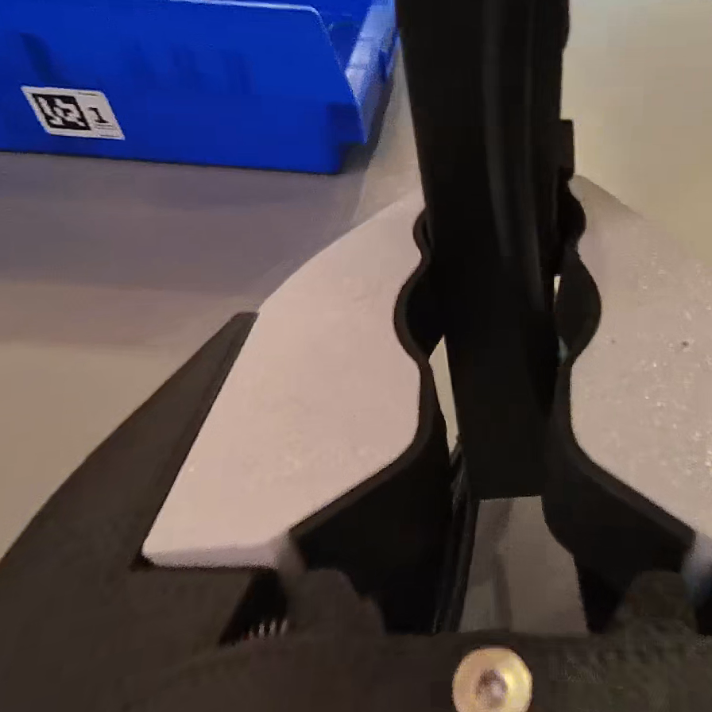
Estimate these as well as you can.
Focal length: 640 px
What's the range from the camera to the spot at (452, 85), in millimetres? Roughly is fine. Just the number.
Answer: 75
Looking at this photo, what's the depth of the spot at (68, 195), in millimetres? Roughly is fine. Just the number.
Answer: 364
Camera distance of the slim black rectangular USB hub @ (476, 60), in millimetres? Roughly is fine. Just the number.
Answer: 72
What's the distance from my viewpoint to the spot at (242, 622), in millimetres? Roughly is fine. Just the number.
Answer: 68
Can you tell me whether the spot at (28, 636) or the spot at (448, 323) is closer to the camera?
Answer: spot at (28, 636)
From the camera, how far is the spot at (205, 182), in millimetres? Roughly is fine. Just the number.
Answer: 362
